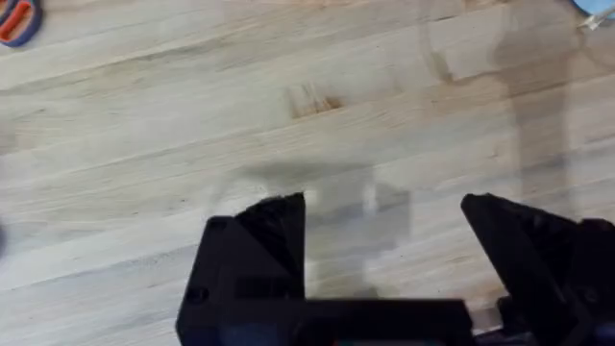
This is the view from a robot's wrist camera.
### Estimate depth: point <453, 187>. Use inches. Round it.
The depth is 20in.

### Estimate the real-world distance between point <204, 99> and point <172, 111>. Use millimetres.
Straight line: 48mm.

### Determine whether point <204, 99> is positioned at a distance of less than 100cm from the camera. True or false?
true

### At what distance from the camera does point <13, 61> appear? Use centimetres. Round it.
Close to 49cm.

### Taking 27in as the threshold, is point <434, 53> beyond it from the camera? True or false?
false

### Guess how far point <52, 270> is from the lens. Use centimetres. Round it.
Roughly 49cm.

